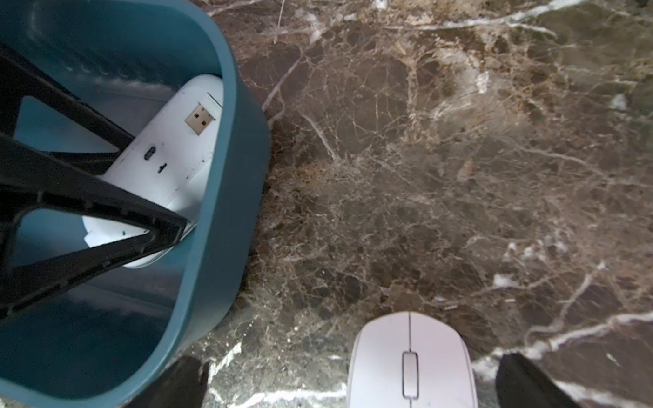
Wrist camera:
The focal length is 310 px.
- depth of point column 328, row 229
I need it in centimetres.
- It's about 17.9 cm away.
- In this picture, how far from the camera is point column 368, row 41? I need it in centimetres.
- The depth is 18.7 cm.
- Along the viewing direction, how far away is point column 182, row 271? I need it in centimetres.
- It's 19.4 cm away.
